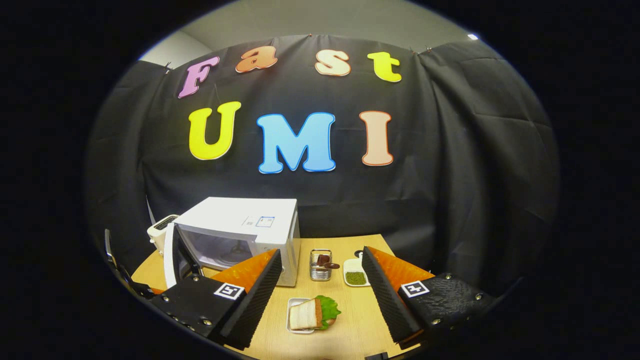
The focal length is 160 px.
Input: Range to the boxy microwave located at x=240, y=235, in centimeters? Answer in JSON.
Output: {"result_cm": 36}
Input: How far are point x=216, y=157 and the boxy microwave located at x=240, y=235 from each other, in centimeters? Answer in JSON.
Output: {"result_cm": 47}
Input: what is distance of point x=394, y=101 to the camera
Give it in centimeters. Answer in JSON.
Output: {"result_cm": 65}
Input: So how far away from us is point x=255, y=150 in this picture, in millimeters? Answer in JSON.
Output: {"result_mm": 645}
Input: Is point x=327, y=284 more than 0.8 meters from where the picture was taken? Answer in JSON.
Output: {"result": false}
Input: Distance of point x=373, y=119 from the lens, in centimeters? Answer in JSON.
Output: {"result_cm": 66}
